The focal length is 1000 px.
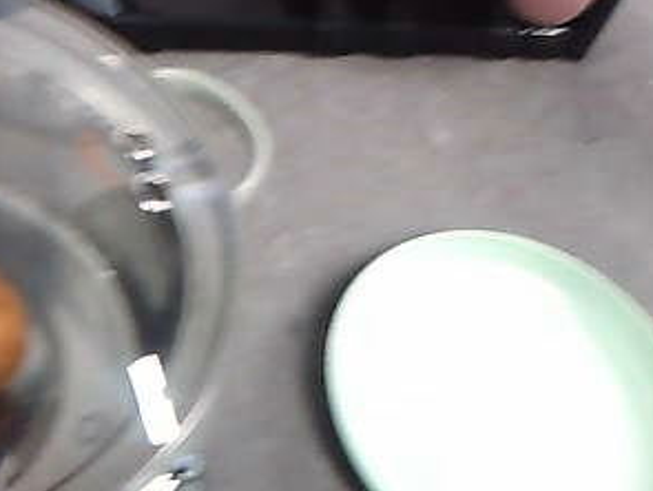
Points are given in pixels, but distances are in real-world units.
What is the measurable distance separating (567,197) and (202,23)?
0.249 m

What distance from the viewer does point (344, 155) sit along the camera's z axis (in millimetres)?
601

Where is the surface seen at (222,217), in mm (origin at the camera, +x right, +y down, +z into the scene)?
(-37, -10, 364)

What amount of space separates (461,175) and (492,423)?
173 mm

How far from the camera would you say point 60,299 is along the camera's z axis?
449mm

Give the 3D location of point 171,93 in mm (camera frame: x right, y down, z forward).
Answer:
(-59, -58, 395)

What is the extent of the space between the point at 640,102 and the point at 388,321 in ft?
1.001

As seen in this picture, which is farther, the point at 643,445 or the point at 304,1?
the point at 304,1

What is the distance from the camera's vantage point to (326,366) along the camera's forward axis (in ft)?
1.589

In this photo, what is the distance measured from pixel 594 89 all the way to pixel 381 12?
0.168 m

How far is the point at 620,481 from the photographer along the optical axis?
0.511 m

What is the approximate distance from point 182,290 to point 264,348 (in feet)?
0.526

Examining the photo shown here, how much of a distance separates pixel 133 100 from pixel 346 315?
0.169 m

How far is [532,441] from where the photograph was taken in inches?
20.11

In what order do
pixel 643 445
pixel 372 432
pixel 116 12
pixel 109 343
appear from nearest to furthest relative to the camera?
1. pixel 109 343
2. pixel 372 432
3. pixel 643 445
4. pixel 116 12

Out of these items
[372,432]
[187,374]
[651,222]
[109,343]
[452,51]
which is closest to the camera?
[187,374]

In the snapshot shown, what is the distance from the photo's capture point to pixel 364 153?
0.607 meters

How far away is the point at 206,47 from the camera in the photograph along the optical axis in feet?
2.027

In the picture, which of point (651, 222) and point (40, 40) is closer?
point (40, 40)

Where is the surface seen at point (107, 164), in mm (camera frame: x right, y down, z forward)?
(-84, -31, 395)

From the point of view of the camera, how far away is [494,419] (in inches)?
20.19

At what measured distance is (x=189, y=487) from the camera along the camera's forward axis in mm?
332

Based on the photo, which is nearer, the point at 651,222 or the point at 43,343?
the point at 43,343
